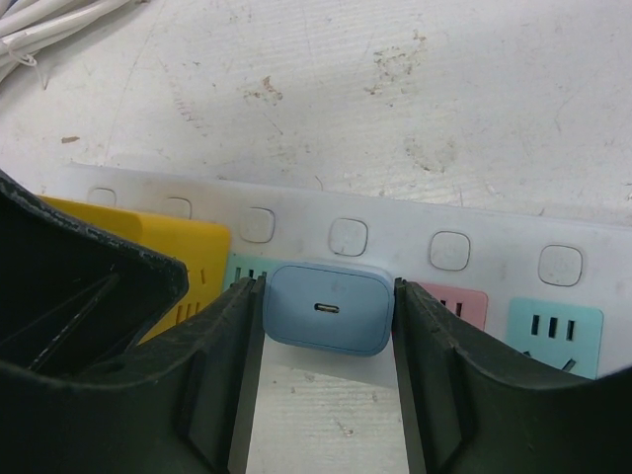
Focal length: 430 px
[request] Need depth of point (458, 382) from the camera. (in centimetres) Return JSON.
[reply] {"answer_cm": 7.0}
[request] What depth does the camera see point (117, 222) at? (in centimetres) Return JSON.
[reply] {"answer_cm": 14.4}
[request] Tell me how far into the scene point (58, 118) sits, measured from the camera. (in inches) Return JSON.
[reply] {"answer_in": 10.3}
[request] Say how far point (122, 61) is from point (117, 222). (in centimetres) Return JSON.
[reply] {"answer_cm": 15.1}
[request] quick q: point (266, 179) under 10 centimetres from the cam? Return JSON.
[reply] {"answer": false}
